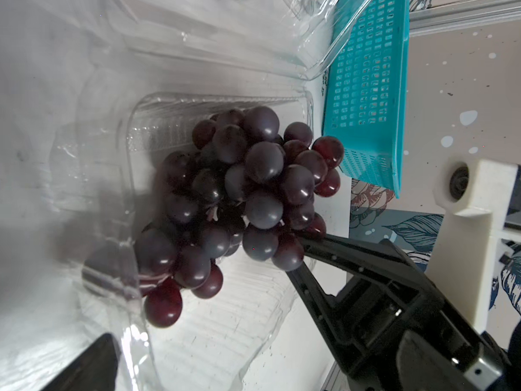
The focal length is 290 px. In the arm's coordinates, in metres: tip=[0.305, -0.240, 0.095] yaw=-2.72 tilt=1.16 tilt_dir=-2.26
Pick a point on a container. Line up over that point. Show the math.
Container: at (165, 13)
Spot straight below the gripper: (101, 298)
Offset right in the image ~ 0.039 m
Offset up in the image ~ 0.133 m
Image right, in the arm's axes = (cos(yaw), sin(yaw)) = (cos(-2.72), sin(-2.72)) = (-0.912, -0.409)
Image up, in the arm's axes = (-sin(yaw), cos(yaw)) = (0.409, -0.912)
Move = offset right * image right + offset up * image up = 0.039 * (-0.912, -0.409) + 0.133 * (0.409, -0.912) = (0.019, -0.137) m
New position = tip + move = (0.305, -0.240) + (0.019, -0.137) = (0.324, -0.377) m
Distance to move = sqrt(0.019**2 + (-0.137)**2) = 0.138 m
Already lined up (within 0.02 m)? 0.138 >= 0.02, so no
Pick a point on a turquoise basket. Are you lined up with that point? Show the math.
Turquoise basket: at (365, 105)
Spot straight below the gripper: (101, 298)
Offset right in the image ~ 0.348 m
Offset up in the image ~ 0.134 m
Image right, in the arm's axes = (cos(yaw), sin(yaw)) = (cos(-2.72), sin(-2.72)) = (-0.912, -0.409)
Image up, in the arm's axes = (-sin(yaw), cos(yaw)) = (0.409, -0.912)
Move = offset right * image right + offset up * image up = 0.348 * (-0.912, -0.409) + 0.134 * (0.409, -0.912) = (-0.263, -0.265) m
New position = tip + move = (0.305, -0.240) + (-0.263, -0.265) = (0.042, -0.505) m
Distance to move = sqrt((-0.263)**2 + (-0.265)**2) = 0.373 m
Lined up (within 0.02 m)? 0.373 >= 0.02, so no
